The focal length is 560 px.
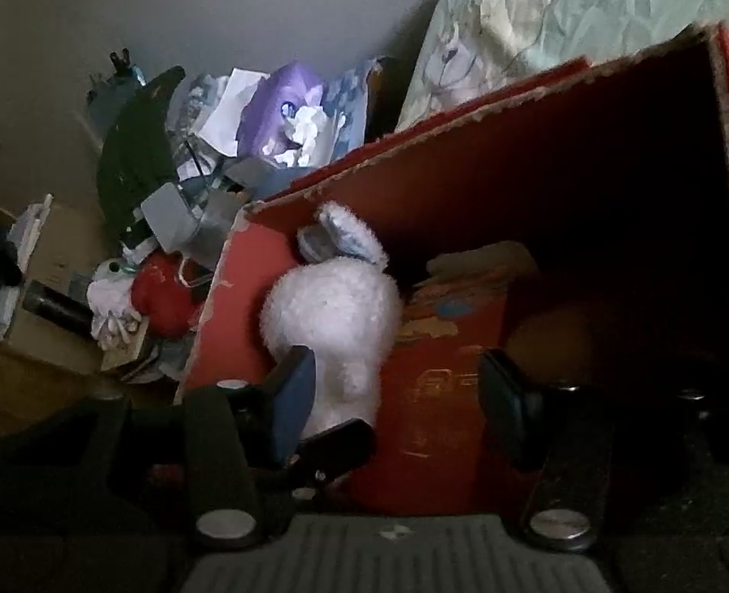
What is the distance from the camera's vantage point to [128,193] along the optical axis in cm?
70.8

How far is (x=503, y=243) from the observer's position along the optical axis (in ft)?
0.966

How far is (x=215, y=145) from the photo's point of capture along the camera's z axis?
64.5 centimetres

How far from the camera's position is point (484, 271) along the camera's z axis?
29.5cm

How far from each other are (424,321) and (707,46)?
204 mm

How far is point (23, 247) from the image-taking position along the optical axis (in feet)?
3.260

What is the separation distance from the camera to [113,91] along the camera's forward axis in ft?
2.903

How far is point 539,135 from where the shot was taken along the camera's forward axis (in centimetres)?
20.9

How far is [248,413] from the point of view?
10.1 centimetres

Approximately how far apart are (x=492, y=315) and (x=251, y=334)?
0.485ft

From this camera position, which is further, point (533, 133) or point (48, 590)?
point (533, 133)

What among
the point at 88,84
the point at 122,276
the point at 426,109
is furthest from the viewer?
the point at 88,84

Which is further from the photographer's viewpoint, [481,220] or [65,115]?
[65,115]

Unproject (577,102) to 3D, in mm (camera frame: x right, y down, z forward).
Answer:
(77, -69, 185)

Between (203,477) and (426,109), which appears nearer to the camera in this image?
(203,477)

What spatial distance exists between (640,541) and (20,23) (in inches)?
44.40

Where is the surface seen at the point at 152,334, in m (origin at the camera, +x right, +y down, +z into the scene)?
(-0.292, 0.059, 0.743)

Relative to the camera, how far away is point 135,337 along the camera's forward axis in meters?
0.772

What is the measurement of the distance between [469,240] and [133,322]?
0.613 m

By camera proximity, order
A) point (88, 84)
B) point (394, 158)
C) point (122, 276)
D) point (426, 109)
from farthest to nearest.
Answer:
point (88, 84) → point (122, 276) → point (426, 109) → point (394, 158)

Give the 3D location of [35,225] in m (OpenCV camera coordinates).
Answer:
(-0.669, -0.120, 1.000)

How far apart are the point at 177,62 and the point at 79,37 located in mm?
201

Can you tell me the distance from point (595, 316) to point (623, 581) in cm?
19.2
